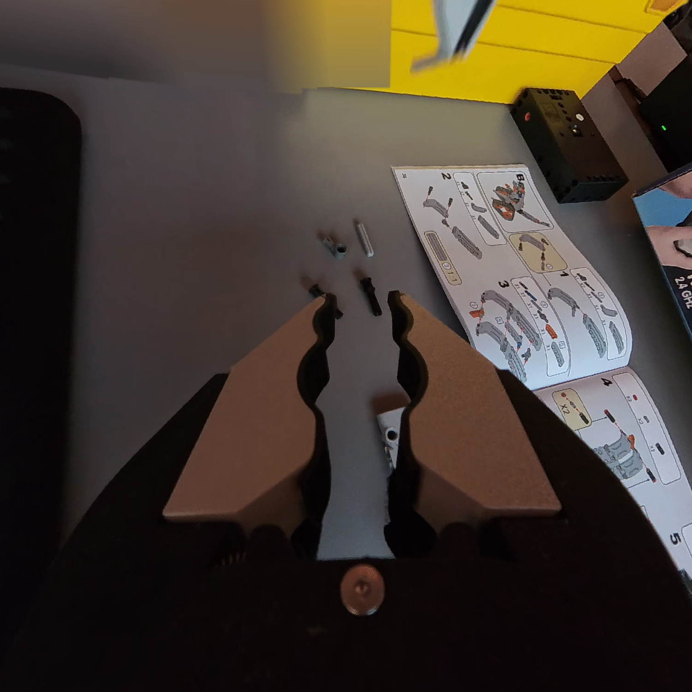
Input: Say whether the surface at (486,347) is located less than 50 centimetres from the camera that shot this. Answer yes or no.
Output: Yes
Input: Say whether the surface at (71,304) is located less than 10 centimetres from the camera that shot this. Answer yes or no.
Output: No
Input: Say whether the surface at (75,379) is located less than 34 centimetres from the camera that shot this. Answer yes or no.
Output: Yes
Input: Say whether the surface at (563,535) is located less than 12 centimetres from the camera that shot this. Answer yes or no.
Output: Yes
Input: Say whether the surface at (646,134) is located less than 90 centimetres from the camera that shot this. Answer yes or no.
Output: Yes
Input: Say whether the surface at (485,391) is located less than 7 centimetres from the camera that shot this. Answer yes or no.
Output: No
